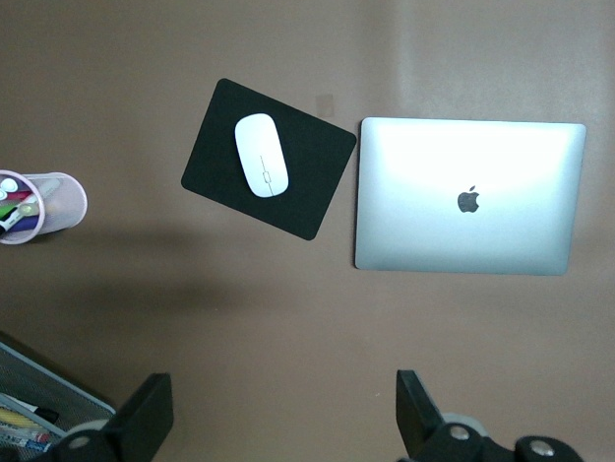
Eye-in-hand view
**Is distance camera to point <120, 345> smaller than 40 in? (Y/N)**
Y

**Point <560, 409> is how far from the camera in inches? A rough figure will do.**
Maybe 23 in.

**Please give distance of point <247, 18> from point <557, 293>. In inches, please. A rough figure will do.**
roughly 23 in

**distance from camera to point <176, 431> in inches? A rough figure will do.**
Somewhere near 24 in.

